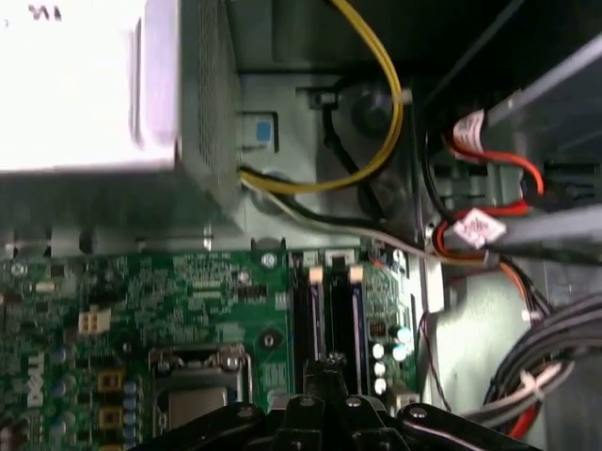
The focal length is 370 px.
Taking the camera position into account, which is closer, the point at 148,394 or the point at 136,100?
the point at 136,100

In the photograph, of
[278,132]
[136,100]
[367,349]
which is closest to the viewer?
[136,100]

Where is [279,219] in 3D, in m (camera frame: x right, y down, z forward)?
(-0.012, -0.007, 0.219)

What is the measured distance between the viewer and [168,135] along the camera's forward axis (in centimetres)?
6.7

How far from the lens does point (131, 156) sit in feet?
0.217

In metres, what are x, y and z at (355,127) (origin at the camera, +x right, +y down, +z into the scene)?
(0.034, -0.064, 0.229)

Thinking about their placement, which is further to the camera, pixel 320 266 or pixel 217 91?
pixel 320 266

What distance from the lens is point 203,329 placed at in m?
0.201

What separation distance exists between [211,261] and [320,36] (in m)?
0.132

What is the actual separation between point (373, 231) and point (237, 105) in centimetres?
10.0

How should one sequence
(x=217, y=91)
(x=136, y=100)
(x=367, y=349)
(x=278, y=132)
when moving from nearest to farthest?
(x=136, y=100)
(x=217, y=91)
(x=367, y=349)
(x=278, y=132)

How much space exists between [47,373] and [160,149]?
0.617ft

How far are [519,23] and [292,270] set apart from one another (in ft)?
0.487

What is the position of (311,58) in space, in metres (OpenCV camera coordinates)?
(0.007, -0.099, 0.214)

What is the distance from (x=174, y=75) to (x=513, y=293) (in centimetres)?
23.5

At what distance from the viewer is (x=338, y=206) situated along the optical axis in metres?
0.222

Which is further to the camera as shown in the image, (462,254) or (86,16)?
(462,254)

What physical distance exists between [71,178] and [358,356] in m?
0.157

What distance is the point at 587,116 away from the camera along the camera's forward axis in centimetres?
15.2

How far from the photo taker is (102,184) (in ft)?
0.256

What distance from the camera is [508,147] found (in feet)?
0.628

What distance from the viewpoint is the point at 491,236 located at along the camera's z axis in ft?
0.460

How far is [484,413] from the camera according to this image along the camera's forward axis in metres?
0.159
